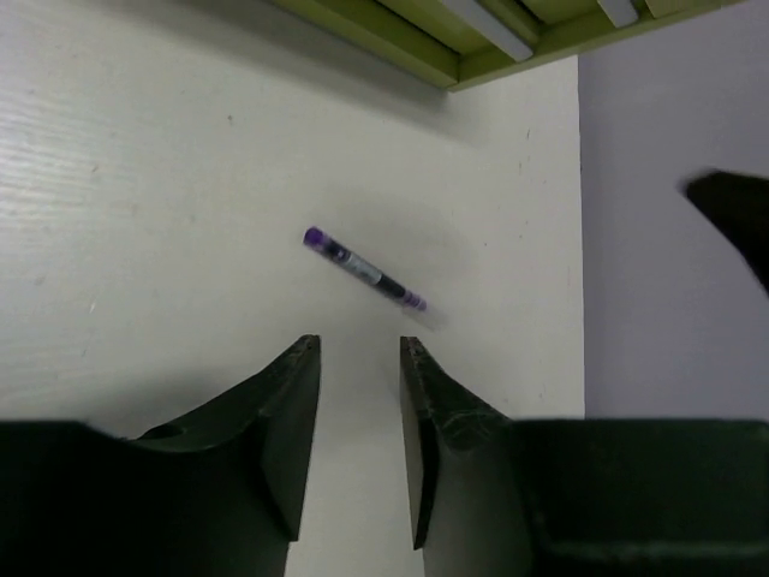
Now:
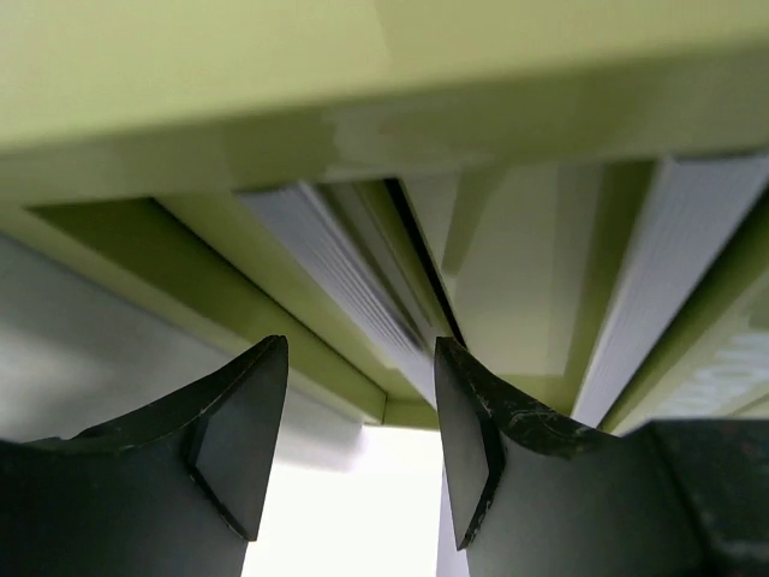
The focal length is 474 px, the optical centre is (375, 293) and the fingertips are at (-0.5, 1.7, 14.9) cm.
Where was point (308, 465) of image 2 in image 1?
[410, 123]
